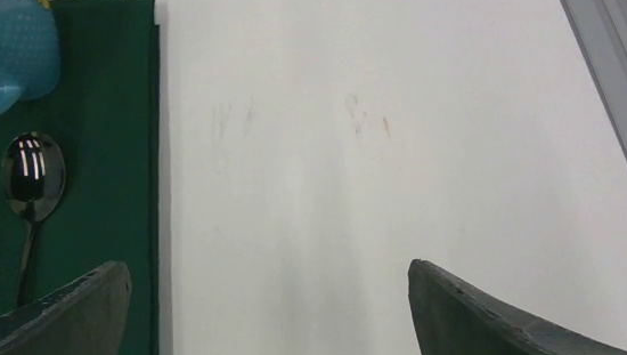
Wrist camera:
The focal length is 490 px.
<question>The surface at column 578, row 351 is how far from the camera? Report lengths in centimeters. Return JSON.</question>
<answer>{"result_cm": 8.2}</answer>
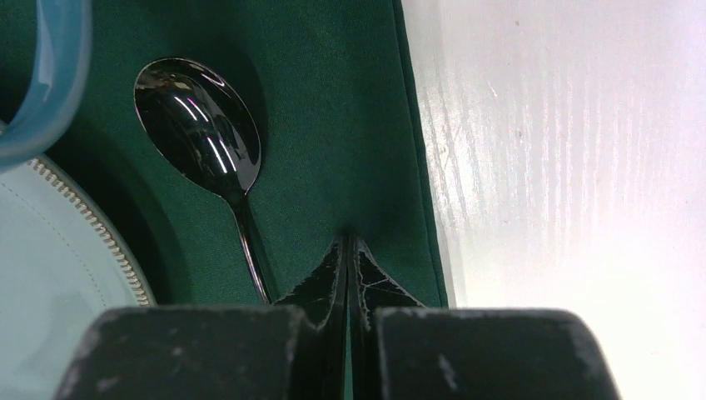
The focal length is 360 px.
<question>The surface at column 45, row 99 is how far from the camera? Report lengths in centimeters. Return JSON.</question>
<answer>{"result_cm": 12.7}</answer>
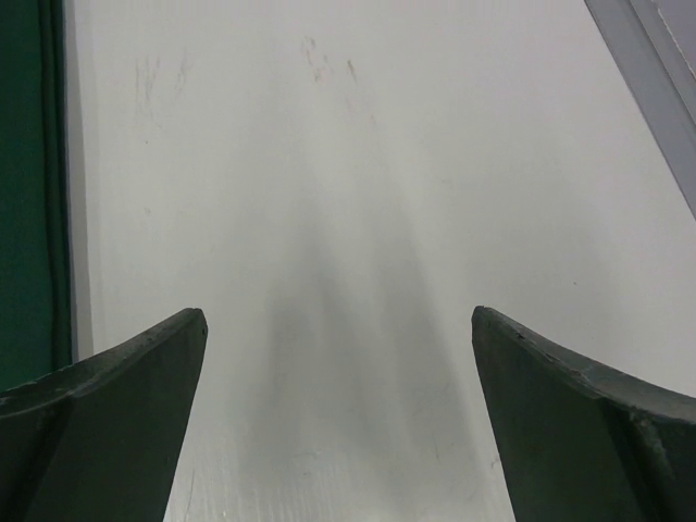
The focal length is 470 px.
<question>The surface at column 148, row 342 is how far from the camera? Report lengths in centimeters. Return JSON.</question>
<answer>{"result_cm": 10.9}</answer>
